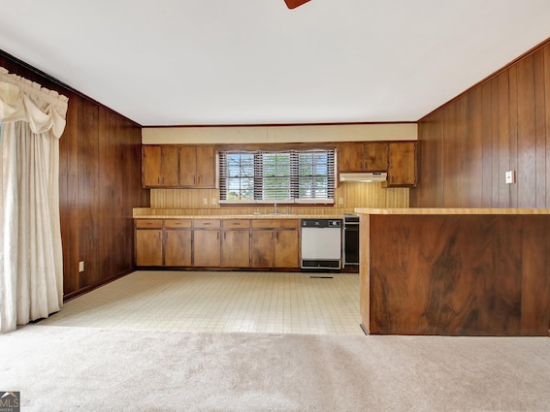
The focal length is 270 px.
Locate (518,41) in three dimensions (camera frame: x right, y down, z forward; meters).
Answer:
(1.97, -1.34, 2.21)

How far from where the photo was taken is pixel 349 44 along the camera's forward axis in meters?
2.25

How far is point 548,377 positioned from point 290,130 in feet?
13.2

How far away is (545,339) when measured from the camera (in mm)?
2131

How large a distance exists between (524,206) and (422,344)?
156 cm

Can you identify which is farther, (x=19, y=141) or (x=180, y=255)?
(x=180, y=255)

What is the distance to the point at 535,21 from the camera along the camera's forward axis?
1980 millimetres

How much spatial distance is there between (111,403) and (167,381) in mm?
296

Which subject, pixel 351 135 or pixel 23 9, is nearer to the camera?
pixel 23 9

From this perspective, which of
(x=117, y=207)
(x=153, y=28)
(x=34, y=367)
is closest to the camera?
(x=34, y=367)

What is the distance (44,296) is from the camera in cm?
242

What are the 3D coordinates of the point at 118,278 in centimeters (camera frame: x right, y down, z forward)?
(-230, 107, 387)

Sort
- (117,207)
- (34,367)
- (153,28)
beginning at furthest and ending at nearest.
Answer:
(117,207) > (153,28) > (34,367)

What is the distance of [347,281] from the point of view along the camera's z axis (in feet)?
12.6

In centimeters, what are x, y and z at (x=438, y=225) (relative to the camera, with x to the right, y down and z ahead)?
(131, 16, 217)

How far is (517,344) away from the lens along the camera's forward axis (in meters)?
2.07

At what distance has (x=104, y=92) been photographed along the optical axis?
318 cm

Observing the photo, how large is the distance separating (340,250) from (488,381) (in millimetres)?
2699

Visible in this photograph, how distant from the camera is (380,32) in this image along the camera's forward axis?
6.89 ft

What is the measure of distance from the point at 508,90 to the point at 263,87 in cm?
242

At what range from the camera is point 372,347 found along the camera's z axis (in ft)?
6.59

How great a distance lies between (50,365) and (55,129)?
7.13 feet
